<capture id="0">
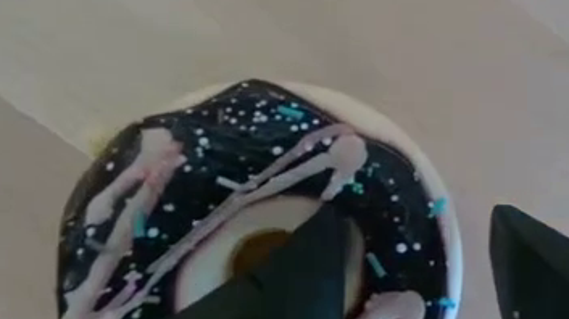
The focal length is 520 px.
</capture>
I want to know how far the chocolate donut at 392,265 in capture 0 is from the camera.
9.8 cm
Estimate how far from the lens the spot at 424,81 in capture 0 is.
13.1 cm
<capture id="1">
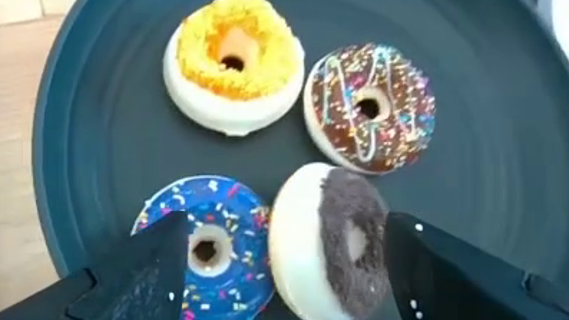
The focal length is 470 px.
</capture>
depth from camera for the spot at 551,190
18.2 cm
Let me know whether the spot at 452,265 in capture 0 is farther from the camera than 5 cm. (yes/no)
Yes
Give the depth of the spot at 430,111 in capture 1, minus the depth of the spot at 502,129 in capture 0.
4.3 cm
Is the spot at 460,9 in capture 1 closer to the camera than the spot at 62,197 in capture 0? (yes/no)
No
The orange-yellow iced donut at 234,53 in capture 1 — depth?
16.0 cm
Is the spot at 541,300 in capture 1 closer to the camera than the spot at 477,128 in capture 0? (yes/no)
Yes
